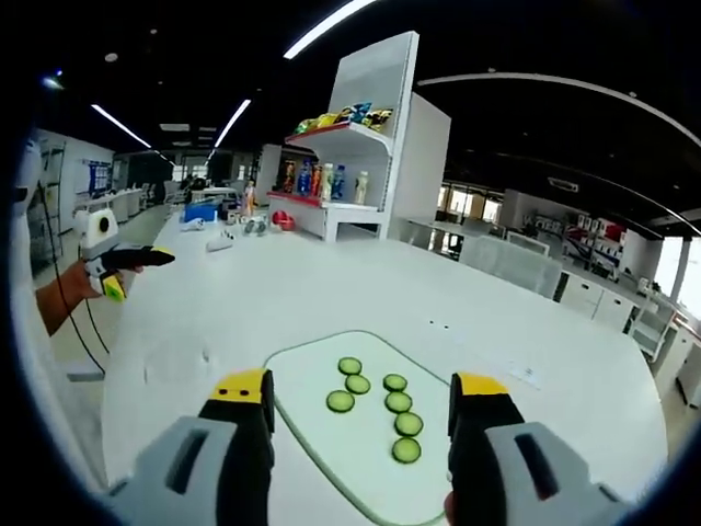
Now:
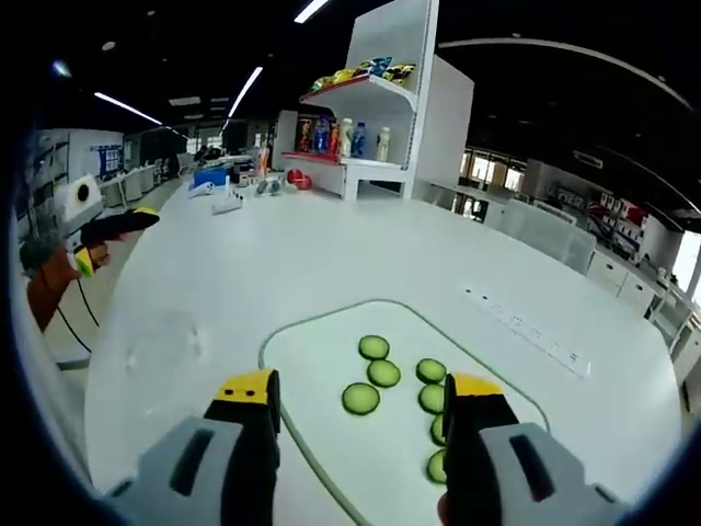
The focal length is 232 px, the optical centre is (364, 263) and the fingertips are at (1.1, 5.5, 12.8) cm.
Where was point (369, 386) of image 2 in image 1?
[346, 392]
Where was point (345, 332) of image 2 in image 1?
[327, 355]
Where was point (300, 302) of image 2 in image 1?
[290, 332]
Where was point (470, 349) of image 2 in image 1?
[429, 367]
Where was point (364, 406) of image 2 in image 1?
[343, 406]
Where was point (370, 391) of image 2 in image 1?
[347, 396]
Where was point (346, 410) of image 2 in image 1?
[330, 408]
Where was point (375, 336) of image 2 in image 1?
[350, 358]
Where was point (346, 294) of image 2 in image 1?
[327, 326]
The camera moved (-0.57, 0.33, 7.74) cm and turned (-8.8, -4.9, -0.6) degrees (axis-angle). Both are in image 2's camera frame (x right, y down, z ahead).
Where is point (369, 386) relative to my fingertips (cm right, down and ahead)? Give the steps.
Same point in image 1: (346, 392)
Lens distortion: too large to triangulate
Depth by eye ~ 18.7 cm
Right of the camera ~ 0.4 cm
Down from the camera ~ 11.0 cm
From the fingertips = (right, down, depth) - fingertips = (0.4, 11.0, 18.7) - (1.1, 5.5, 12.8) = (-0.7, 5.5, 5.9) cm
Between the fingers? no
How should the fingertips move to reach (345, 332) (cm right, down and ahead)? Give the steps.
Same point in image 1: (327, 355)
Lens distortion: too large to triangulate
Depth by eye ~ 25.2 cm
Right of the camera ~ -2.2 cm
Down from the camera ~ 7.8 cm
From the fingertips = (right, down, depth) - fingertips = (-2.2, 7.8, 25.2) - (1.1, 5.5, 12.8) = (-3.3, 2.3, 12.4) cm
Between the fingers? no
